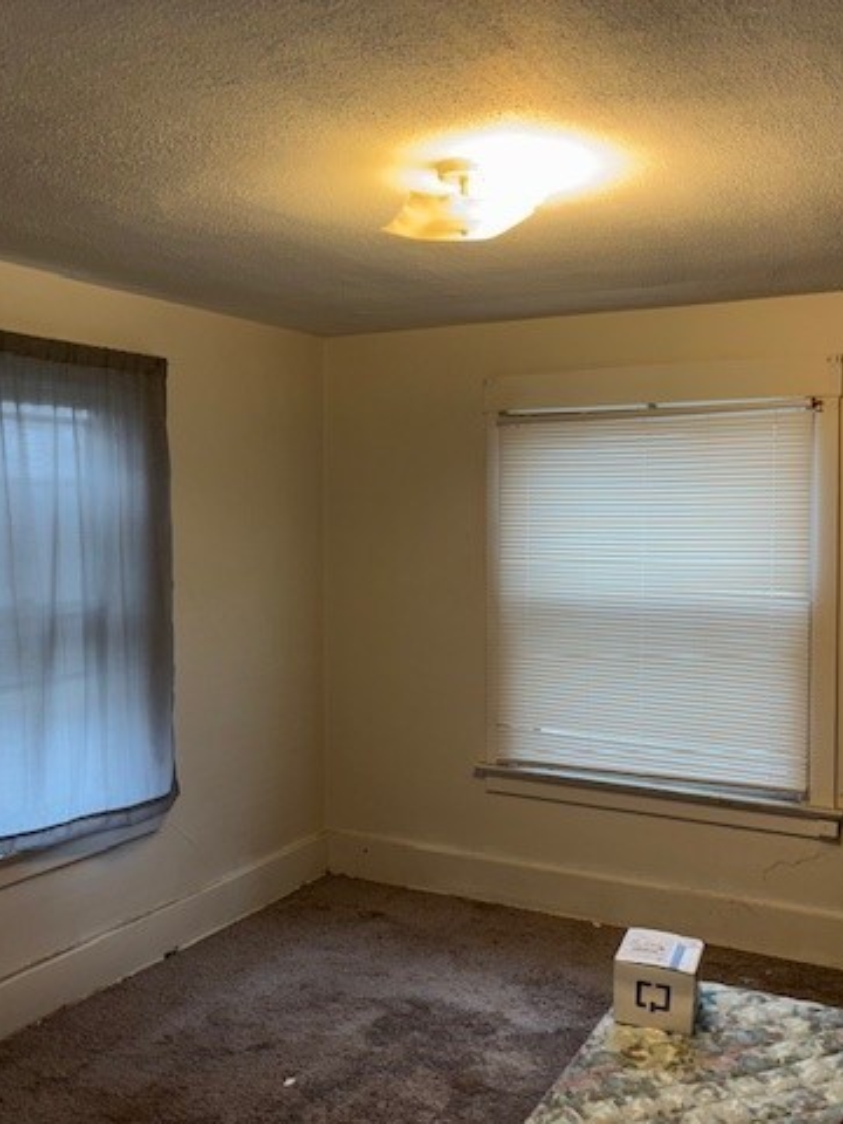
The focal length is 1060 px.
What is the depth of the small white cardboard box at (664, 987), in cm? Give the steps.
Edge pixels: (659, 930), (660, 1031)
Physical span ≈ 21.0 cm
Span in pixels = √((660 − 659)² + (1031 − 930)²) = 101 px
Depth = focal length × physical span ÷ span in pixels = 1060 × 21.0 ÷ 101 = 220.4 cm
